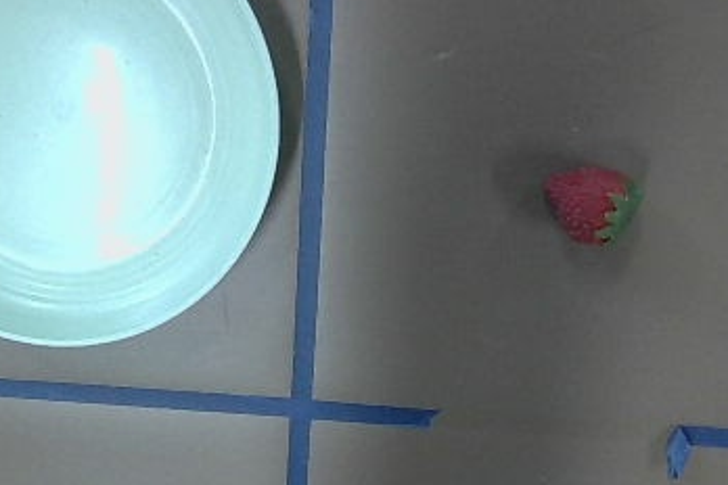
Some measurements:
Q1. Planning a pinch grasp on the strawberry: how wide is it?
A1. 3.2 cm

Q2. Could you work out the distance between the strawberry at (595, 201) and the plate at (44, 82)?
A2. 23.0 cm

